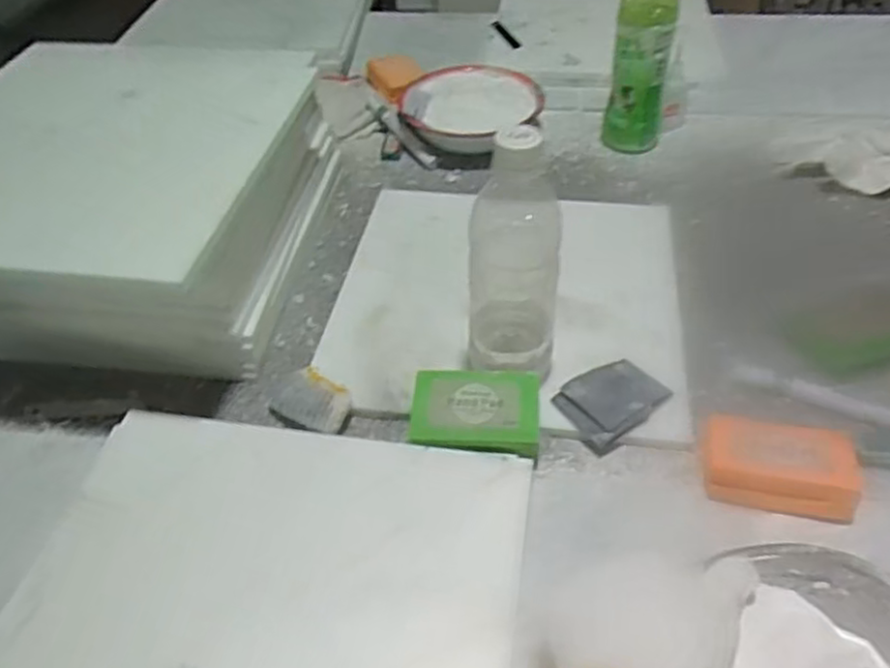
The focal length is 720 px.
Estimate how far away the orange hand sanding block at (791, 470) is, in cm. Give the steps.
Endpoints: (699, 453), (863, 479)
Physical span ≈ 11.3 cm
Span in pixels = √((863 − 699)² + (479 − 453)²) = 166 px
Distance from the camera = focal length × physical span ÷ span in pixels = 720 × 11.3 ÷ 166 = 49.0 cm
